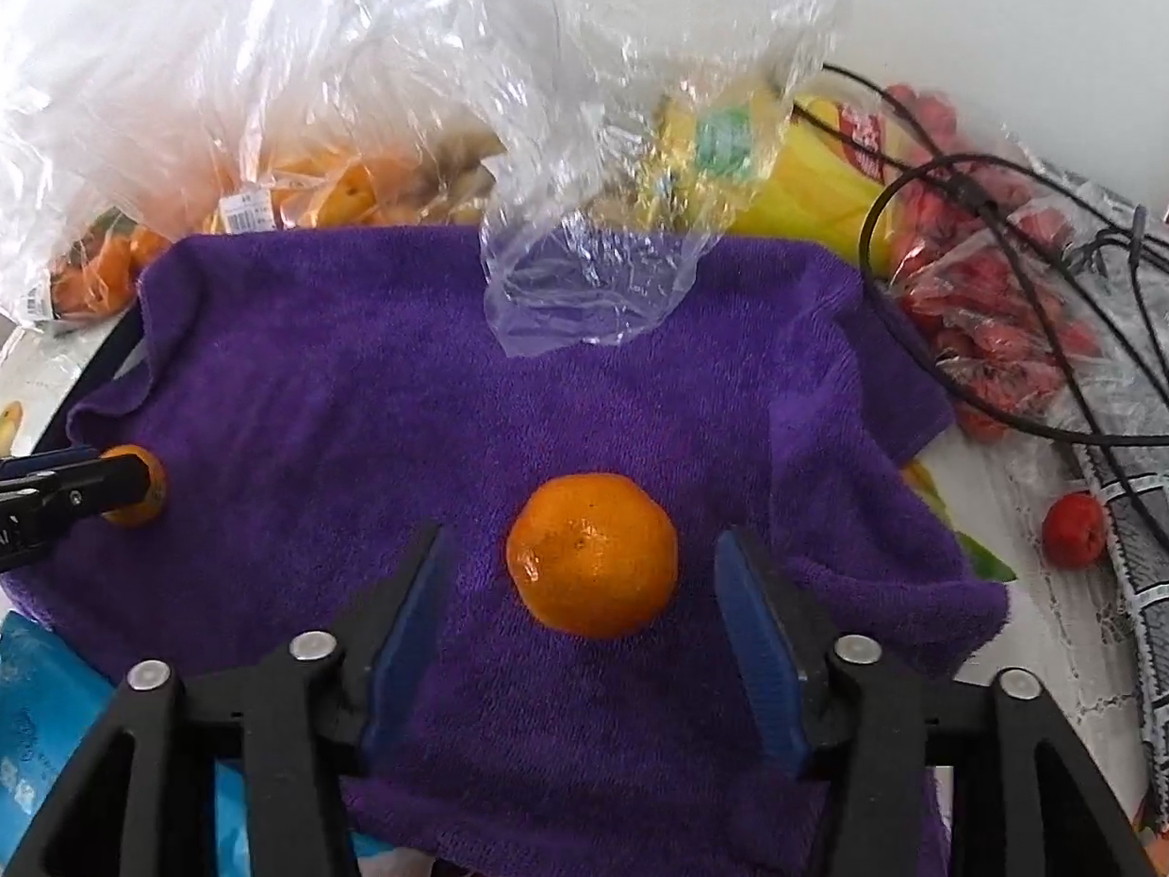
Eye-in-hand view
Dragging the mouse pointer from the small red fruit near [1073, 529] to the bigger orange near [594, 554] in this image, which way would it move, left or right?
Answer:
Left
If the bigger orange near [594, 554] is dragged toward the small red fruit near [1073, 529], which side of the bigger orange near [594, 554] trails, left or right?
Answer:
Left
